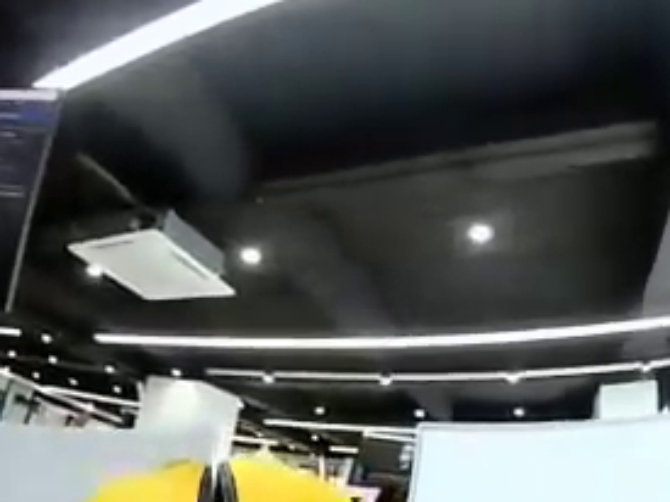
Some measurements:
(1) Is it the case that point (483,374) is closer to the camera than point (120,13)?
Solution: no
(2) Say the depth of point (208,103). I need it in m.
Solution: Point (208,103) lies at roughly 2.80 meters from the camera.
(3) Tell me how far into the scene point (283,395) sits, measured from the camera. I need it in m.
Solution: Along the camera's viewing axis, point (283,395) is 5.60 meters out.
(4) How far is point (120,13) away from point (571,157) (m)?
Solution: The straight-line distance between point (120,13) and point (571,157) is 2.59 meters.
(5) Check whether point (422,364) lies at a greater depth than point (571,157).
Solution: yes
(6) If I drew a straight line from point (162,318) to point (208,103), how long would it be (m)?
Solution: As the crow flies, point (162,318) to point (208,103) is 2.92 meters.
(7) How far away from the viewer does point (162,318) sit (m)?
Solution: The distance between the camera and point (162,318) comes out to 5.04 meters.
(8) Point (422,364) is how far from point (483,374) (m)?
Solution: The distance separating point (483,374) and point (422,364) is roughly 0.72 meters.
